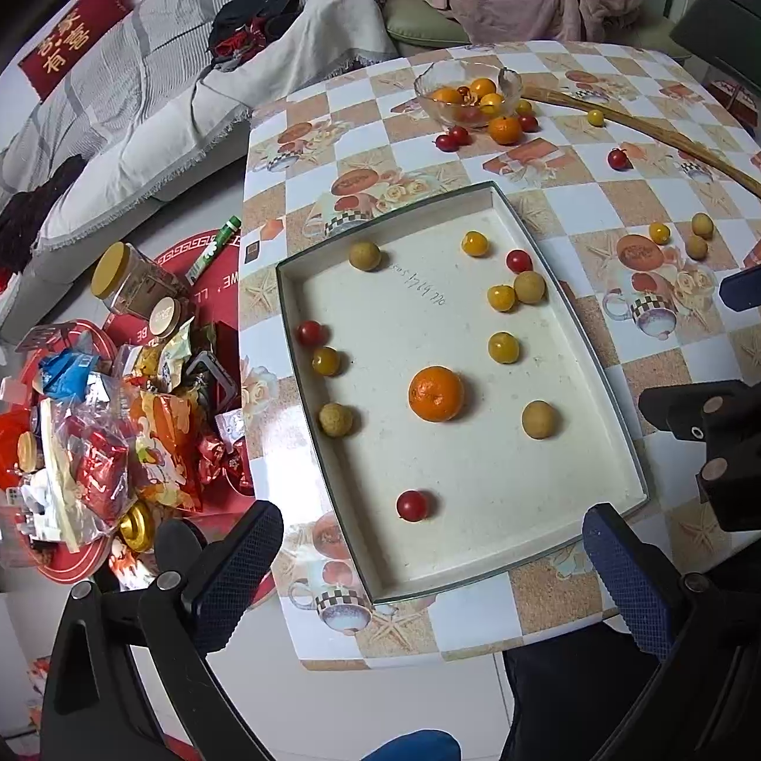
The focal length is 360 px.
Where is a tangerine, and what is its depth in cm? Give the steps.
Pixel: (436, 393)
Edges: (408, 394), (466, 394)
Size in pixels = 466 - 408 = 58 px
Actual size ~ 4.0 cm
Distance from the camera = focal length * actual size / size in pixels = 360 * 4.0 / 58 = 24.8 cm
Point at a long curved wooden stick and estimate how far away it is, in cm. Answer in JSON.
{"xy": [691, 146], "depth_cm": 28.7}
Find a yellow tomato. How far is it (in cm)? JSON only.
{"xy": [658, 232], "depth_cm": 26.8}
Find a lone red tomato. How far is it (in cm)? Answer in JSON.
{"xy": [619, 158], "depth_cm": 28.6}
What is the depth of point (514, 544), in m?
0.25
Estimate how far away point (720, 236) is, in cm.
27.2
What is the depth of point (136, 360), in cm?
46.1
